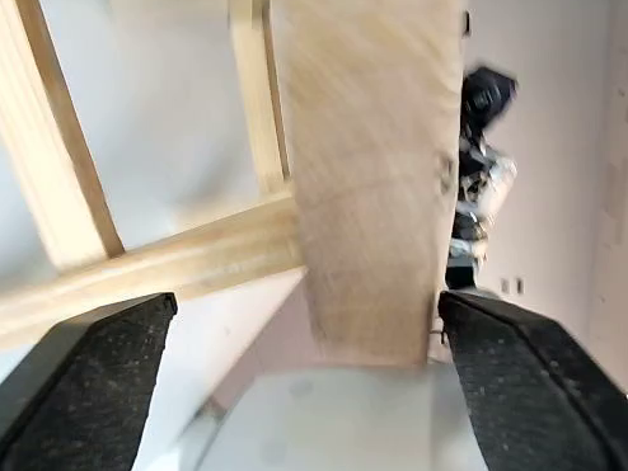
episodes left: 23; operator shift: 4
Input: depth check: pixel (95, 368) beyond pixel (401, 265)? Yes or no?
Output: No.
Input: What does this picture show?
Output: A blurry close-up from a gripper camera shows pale wooden boards and bars between two dark gripper fingers, with a white surface below and some dark and shiny clutter in the background.
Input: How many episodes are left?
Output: 23 episodes
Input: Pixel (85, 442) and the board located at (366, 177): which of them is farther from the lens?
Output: The board located at (366, 177).
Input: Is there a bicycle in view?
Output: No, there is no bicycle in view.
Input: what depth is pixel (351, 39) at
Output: 80 millimetres.
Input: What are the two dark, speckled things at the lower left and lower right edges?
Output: They are the fingers of the gripper.
